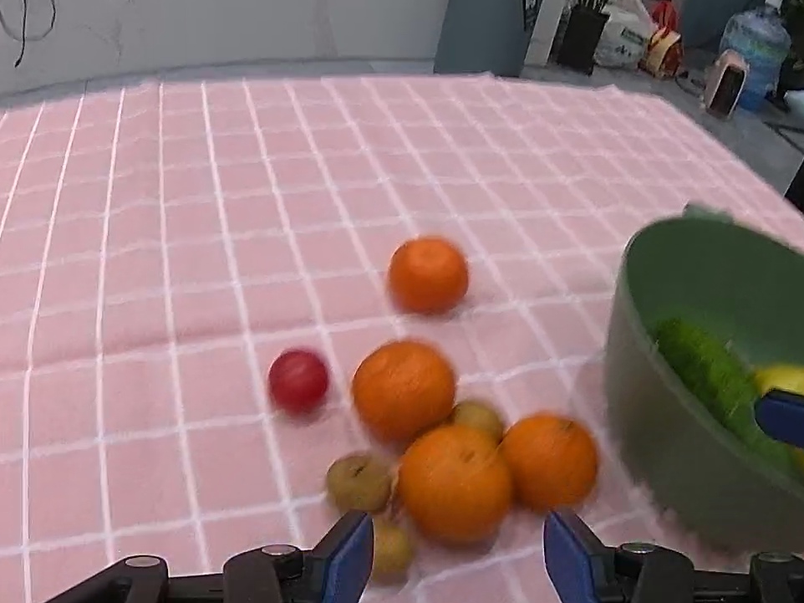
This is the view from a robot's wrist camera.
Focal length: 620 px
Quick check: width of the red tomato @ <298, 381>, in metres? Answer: 0.029 m
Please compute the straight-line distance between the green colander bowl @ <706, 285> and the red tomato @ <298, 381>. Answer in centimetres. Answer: 23.5 cm
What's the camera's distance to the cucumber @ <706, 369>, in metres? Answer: 0.281 m
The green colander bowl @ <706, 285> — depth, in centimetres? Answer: 34.3 cm
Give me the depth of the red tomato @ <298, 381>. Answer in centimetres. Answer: 26.6 cm
